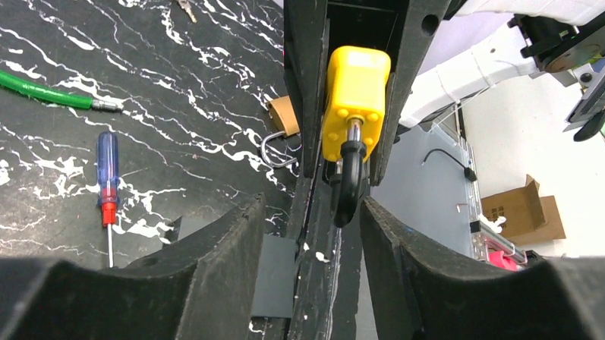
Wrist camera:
The red-and-blue screwdriver sits on which side of the fingers, left or right? left
What forward distance along the gripper's axis separates the fingertips from the red-and-blue screwdriver in m? A rough figure will do. 0.16
